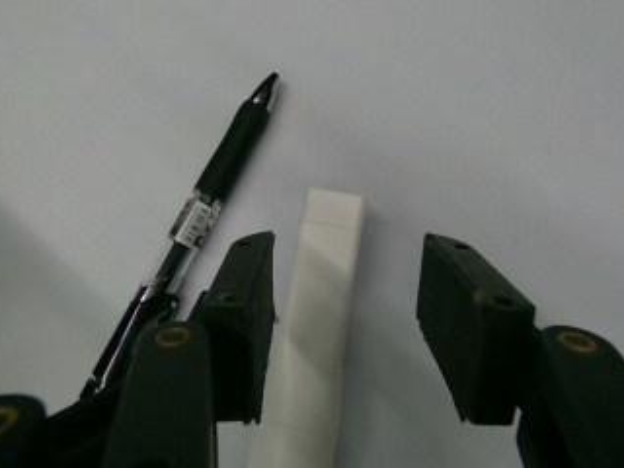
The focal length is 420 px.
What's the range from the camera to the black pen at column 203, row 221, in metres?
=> I'd say 0.143 metres.
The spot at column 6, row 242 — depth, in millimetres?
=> I'd estimate 152 millimetres.
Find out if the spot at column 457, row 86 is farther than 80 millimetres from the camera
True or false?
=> True.
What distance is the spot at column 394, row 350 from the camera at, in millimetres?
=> The depth is 139 millimetres.
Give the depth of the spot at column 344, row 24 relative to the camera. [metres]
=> 0.174 metres, roughly.
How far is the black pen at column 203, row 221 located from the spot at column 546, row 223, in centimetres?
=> Estimated: 12.0 centimetres.
